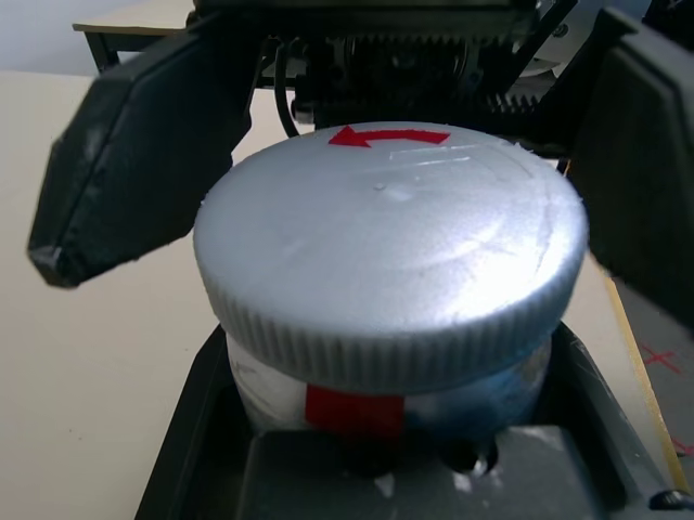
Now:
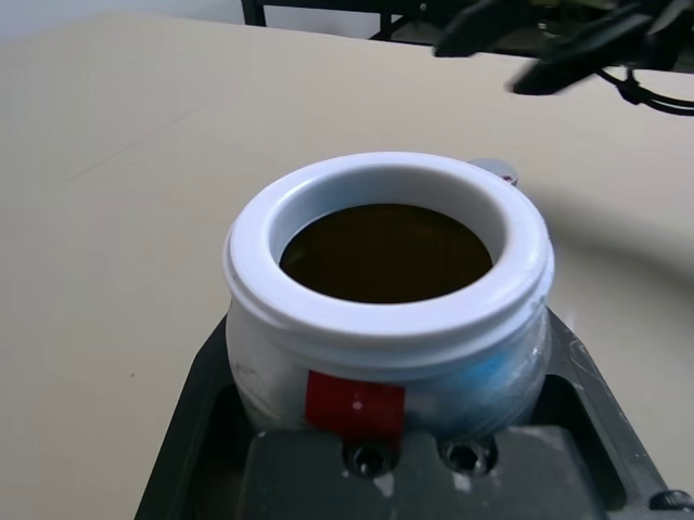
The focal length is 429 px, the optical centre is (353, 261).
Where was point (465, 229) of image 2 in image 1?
moved
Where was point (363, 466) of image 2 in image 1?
on the gripper
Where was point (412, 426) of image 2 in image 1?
on the gripper
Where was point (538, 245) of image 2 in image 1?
moved
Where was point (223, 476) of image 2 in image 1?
on the gripper
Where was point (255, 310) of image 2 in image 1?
moved
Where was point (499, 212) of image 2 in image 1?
moved
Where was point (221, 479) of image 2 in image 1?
on the gripper
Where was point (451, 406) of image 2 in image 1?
on the gripper
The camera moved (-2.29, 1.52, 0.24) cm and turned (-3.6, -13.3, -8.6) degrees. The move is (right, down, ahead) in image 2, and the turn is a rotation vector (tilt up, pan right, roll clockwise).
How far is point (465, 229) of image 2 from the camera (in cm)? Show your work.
Same point in image 1: it moved, so can't triangulate
Depth by eye ≈ 9.1 cm
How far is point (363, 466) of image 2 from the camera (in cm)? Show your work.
Same point in image 1: it moves with the camera, so can't triangulate
Depth by eye ≈ 6.2 cm
